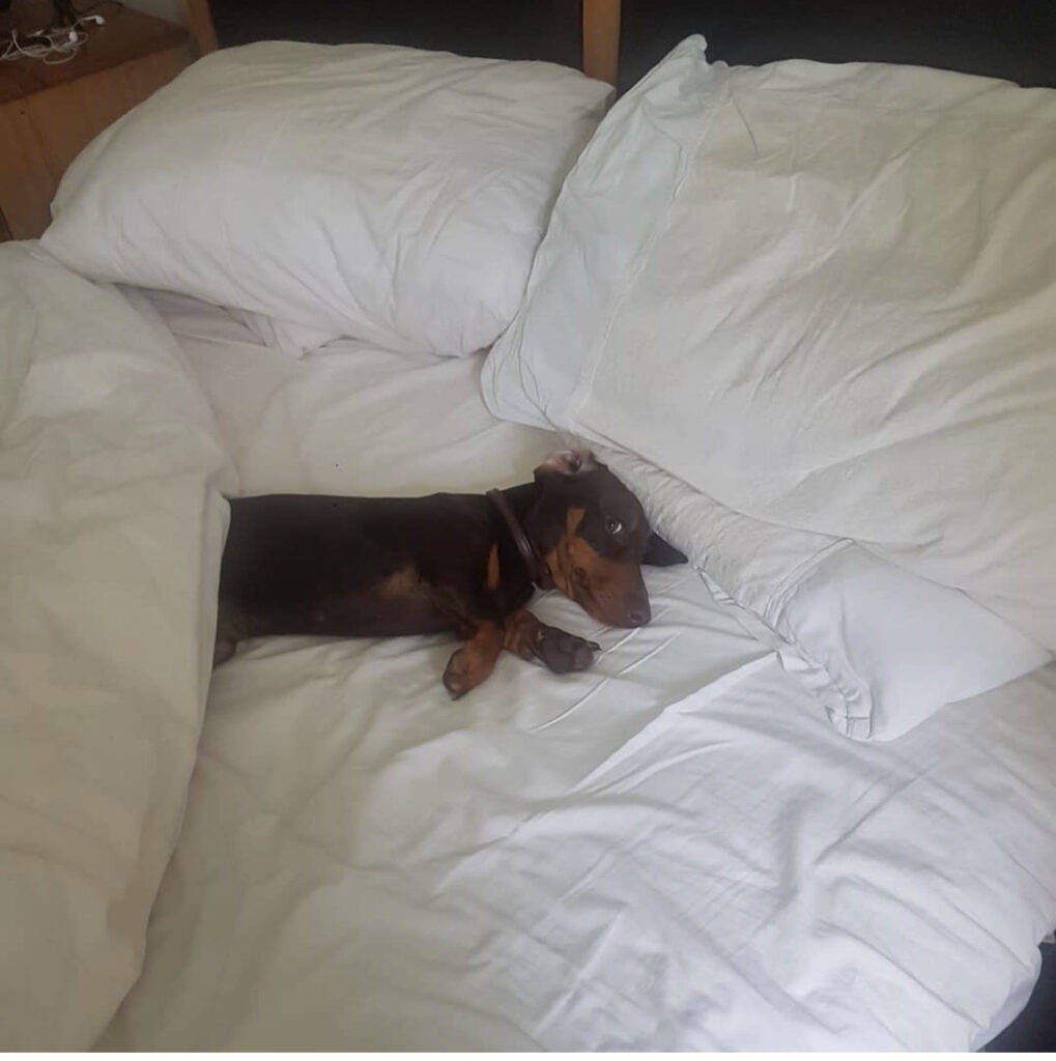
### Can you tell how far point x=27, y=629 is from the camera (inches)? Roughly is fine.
48 in

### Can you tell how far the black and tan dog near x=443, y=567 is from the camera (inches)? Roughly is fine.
56 in

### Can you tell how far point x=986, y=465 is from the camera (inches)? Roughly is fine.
48 in

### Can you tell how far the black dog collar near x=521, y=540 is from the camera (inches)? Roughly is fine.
57 in

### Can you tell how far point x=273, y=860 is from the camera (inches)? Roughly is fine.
46 in

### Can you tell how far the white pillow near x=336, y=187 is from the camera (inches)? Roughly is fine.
61 in

